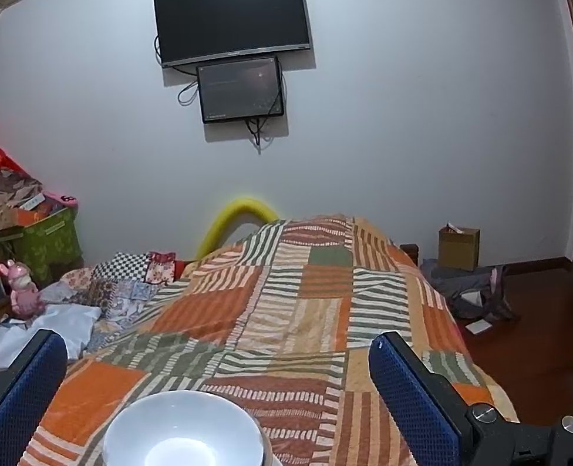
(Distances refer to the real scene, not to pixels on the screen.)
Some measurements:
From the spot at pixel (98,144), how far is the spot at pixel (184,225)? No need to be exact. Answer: 0.7 meters.
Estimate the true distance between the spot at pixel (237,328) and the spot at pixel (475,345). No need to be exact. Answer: 1.3 meters.
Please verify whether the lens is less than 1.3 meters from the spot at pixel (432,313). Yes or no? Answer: Yes.
